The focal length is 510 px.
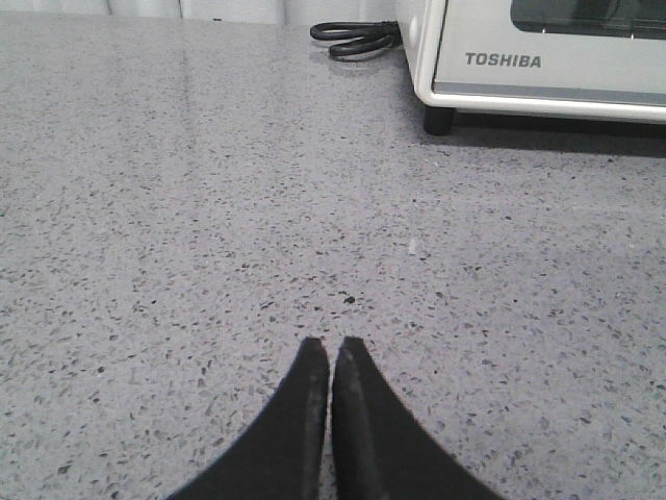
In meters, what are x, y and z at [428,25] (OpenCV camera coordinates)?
(0.050, -0.106, 0.271)

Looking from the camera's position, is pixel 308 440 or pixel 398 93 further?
pixel 398 93

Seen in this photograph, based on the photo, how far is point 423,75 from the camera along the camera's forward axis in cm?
28.6

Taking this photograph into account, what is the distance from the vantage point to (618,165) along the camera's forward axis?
294mm

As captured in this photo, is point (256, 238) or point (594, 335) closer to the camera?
point (594, 335)

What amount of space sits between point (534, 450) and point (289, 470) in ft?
0.363

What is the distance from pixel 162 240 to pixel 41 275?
0.156 ft

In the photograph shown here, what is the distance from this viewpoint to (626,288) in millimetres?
206

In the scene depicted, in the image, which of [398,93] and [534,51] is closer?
[534,51]

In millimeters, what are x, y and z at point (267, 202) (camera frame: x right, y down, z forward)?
(-33, -12, 251)

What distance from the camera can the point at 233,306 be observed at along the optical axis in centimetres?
19.2

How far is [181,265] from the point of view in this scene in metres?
0.210

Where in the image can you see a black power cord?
[354,38]

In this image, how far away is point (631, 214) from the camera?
251mm

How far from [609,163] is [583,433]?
0.193 metres

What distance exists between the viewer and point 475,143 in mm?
312

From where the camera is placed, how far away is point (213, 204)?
0.248 meters

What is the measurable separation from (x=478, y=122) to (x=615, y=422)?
0.728 feet
